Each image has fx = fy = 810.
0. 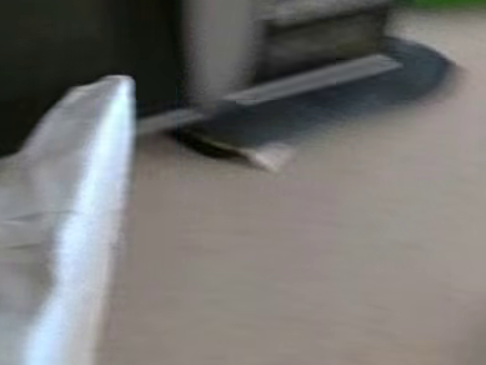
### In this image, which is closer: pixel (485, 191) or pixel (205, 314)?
pixel (205, 314)

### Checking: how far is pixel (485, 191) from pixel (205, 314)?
approximately 17.6 cm

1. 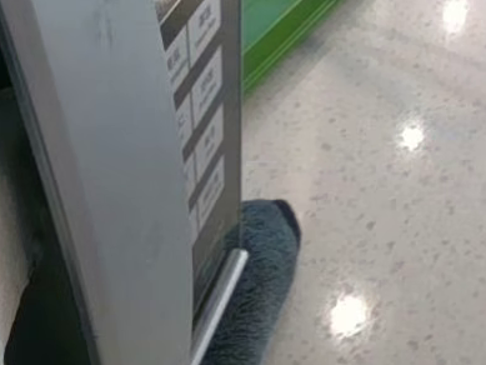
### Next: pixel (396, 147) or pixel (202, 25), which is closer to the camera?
pixel (202, 25)

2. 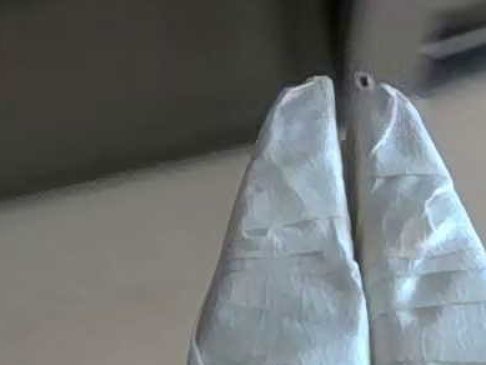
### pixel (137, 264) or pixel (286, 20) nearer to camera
pixel (286, 20)

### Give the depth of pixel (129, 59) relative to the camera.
approximately 34.3 cm

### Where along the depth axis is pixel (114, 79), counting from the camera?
approximately 36.0 cm

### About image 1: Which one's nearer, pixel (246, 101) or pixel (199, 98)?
pixel (199, 98)

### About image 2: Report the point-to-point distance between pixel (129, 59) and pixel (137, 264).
approximately 18.1 cm

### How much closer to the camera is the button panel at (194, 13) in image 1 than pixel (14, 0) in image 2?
9.2 cm

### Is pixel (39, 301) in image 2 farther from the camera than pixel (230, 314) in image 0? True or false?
true

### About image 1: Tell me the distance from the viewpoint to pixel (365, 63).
approximately 45.9 cm

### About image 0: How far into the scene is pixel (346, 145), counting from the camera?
approximately 46.5 cm

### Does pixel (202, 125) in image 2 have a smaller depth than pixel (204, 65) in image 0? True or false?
false

